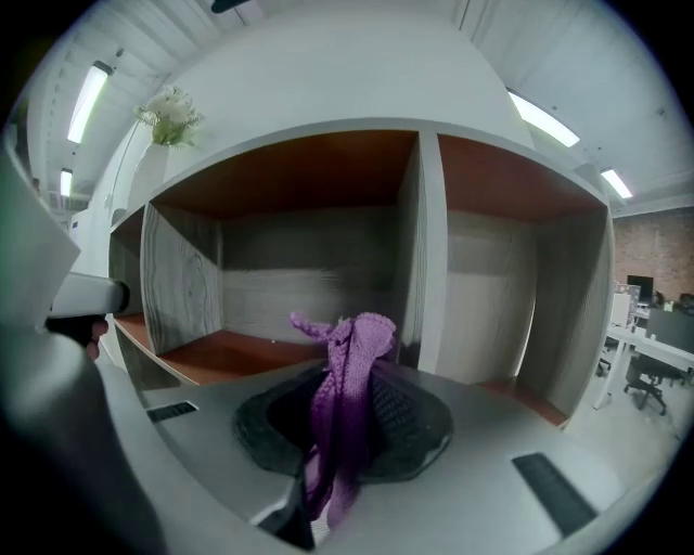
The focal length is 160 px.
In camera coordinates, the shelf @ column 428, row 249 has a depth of 82 millimetres.
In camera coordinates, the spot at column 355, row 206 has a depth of 217 millimetres.
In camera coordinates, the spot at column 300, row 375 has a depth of 80 millimetres.
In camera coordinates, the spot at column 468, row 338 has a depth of 205 millimetres.
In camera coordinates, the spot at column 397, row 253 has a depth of 199 millimetres.
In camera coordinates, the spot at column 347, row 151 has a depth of 102 millimetres.
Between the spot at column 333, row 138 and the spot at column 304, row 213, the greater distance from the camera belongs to the spot at column 304, row 213.
